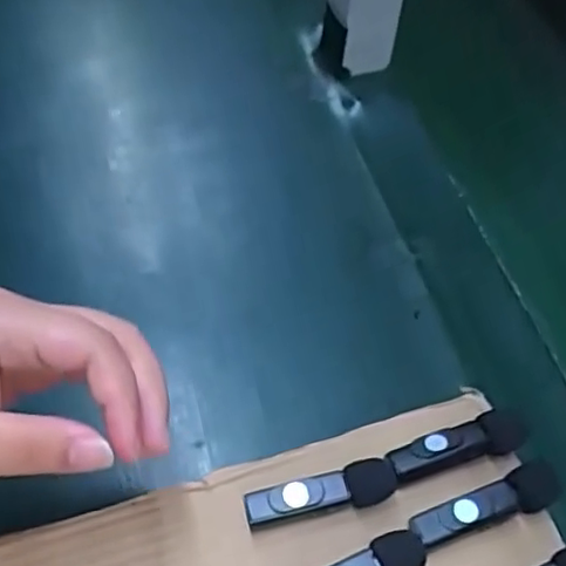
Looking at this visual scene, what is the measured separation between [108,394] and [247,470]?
0.321 ft

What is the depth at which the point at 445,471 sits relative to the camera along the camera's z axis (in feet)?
1.056

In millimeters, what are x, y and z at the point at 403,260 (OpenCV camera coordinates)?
(74, -13, 459)

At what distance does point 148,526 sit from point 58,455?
0.273 ft

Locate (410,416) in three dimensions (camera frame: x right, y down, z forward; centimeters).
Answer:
(6.0, 6.3, 34.2)

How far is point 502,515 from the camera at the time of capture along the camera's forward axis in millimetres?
305

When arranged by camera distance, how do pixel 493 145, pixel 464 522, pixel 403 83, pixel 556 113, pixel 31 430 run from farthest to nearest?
pixel 556 113 → pixel 493 145 → pixel 403 83 → pixel 464 522 → pixel 31 430

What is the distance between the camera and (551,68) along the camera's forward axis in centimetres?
76.1

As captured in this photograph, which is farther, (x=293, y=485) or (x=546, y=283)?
(x=546, y=283)

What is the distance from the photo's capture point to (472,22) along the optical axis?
2.030 ft

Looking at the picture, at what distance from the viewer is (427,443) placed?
0.321 meters

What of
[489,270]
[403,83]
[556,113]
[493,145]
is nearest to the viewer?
[489,270]

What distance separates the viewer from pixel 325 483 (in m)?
0.310

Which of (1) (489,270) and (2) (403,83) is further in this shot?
(2) (403,83)

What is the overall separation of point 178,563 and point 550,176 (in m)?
0.535

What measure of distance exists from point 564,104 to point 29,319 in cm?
64.9

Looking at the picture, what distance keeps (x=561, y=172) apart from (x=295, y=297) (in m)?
0.344

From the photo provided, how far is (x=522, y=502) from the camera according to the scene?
0.311m

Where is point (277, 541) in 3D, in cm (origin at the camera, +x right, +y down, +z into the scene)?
(-0.2, 11.2, 31.1)

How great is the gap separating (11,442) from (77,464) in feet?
0.079

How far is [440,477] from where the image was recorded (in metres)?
0.327

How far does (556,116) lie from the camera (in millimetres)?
736

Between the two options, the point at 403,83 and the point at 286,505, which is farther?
the point at 403,83
